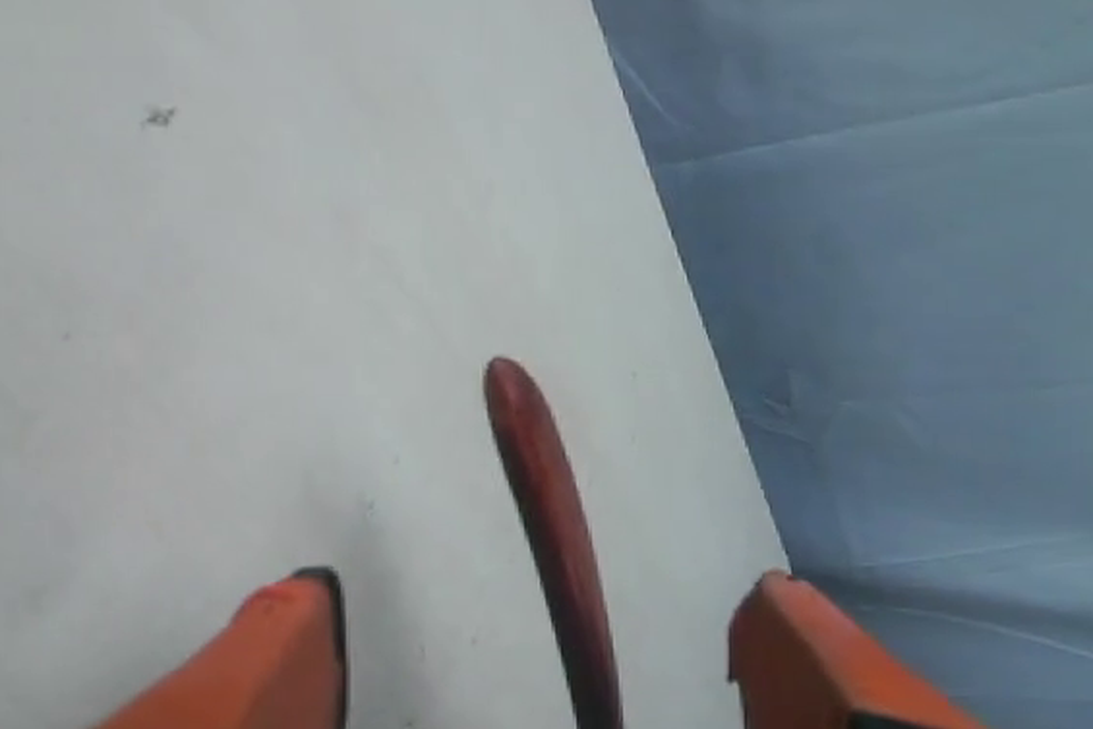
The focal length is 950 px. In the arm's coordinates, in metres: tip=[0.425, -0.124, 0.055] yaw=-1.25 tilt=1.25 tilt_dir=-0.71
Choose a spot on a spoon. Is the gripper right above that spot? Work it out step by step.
Spoon: at (534, 465)
Spot straight below the gripper: (141, 619)
Offset right in the picture ≈ 0.013 m
Offset up in the picture ≈ 0.022 m
Picture right, in the arm's axes = (cos(yaw), sin(yaw)) = (cos(-1.25), sin(-1.25)) = (0.315, -0.949)
Picture up, in the arm's axes = (-sin(yaw), cos(yaw)) = (0.949, 0.315)
Move = offset right * picture right + offset up * picture up = 0.013 * (0.315, -0.949) + 0.022 * (0.949, 0.315) = (0.025, -0.005) m
New position = tip + move = (0.425, -0.124) + (0.025, -0.005) = (0.450, -0.129) m
Length of the move = sqrt(0.025^2 + (-0.005)^2) = 0.025 m
Lined up (within 0.02 m)? 0.025 >= 0.02, so no
